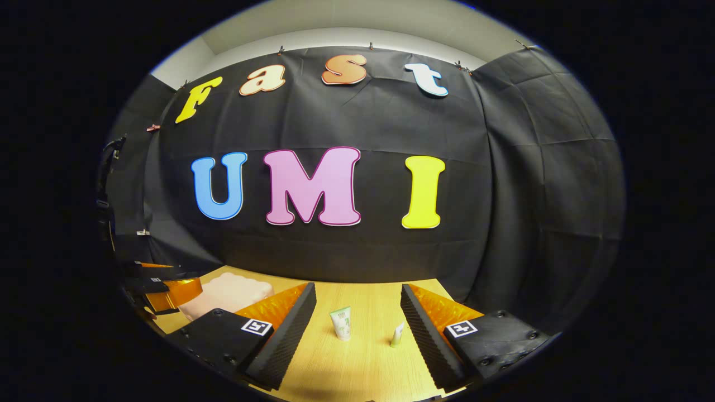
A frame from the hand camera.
(1) how far is it the white tube at <341, 322> to the smaller tube at <397, 334>
Solution: 13.8 cm.
(2) For this image, determine the depth of the white tube at <341, 322>.
Solution: 34.7 cm.
(3) Tell me: the point at <372, 298> or the smaller tube at <397, 334>, which is nearer the camera?
Solution: The smaller tube at <397, 334>.
(4) Tell me the distance from the camera to the point at <280, 152>.
Solution: 59.4 cm.
(5) Out of the point at <339, 320> and the point at <488, 287>, which is closer in?
Solution: The point at <339, 320>.
(6) Any idea how far the point at <372, 298> is from the point at <280, 152>?
Solution: 71.6 cm.
(7) What's the camera's distance to the point at <432, 108>?
Solution: 62.3 cm.
(8) From where this photo was taken, how far away is the point at <437, 257>?
Solution: 69.6 cm.
